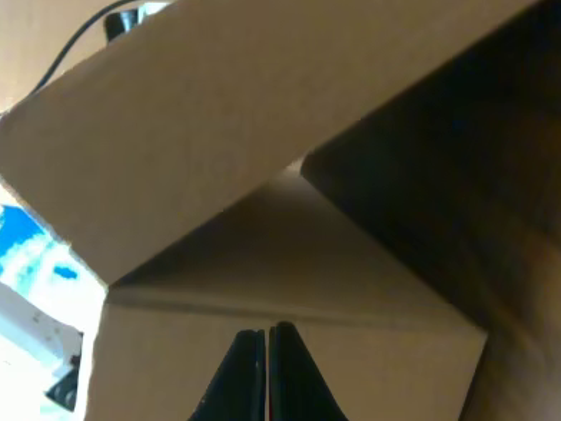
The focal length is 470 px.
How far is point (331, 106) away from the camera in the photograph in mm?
94

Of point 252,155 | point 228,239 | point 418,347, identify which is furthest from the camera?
point 228,239

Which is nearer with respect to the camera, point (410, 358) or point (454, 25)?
point (454, 25)

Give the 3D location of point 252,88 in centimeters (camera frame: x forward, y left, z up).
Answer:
(8.7, 0.5, 2.3)

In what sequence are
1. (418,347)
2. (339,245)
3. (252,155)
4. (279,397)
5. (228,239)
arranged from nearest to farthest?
(279,397), (252,155), (418,347), (228,239), (339,245)

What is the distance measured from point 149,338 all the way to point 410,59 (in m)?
0.080

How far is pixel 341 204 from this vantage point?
23.2cm

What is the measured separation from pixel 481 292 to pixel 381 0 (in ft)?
0.271

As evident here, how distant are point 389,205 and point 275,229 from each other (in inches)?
1.94

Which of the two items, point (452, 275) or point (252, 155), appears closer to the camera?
point (252, 155)

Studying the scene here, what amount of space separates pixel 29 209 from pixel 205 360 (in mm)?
49

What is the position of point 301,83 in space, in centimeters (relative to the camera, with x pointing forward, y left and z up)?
(9.0, -0.4, 2.5)

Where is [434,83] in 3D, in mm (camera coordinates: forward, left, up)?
(164, -54, 45)

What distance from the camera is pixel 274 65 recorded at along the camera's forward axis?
0.284 ft

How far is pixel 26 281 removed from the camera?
3.741 ft

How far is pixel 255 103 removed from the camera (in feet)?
0.290

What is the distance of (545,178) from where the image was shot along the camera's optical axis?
0.113 m

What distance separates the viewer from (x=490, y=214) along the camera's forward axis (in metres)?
0.129

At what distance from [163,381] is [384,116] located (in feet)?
0.464

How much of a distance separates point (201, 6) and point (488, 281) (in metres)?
0.101

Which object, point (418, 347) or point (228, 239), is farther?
point (228, 239)

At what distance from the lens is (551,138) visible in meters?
0.113

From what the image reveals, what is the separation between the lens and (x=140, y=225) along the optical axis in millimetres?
91
